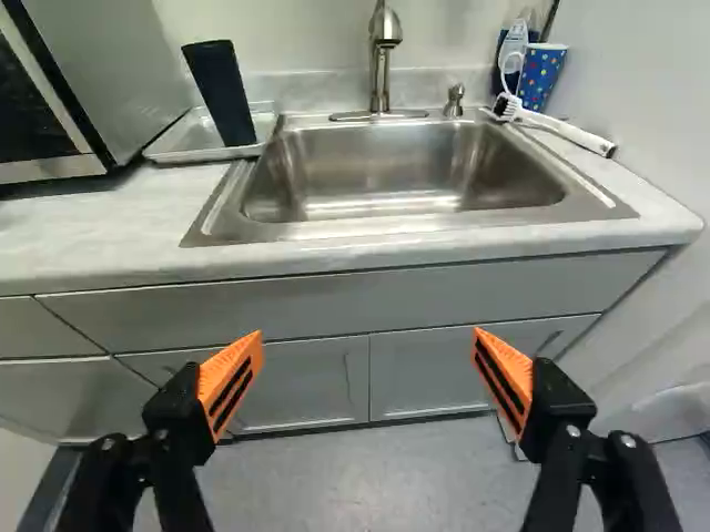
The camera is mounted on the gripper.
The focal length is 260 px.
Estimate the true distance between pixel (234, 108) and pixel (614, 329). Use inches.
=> 34.5
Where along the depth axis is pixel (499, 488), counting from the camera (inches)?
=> 32.5
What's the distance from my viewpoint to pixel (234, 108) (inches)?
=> 20.1
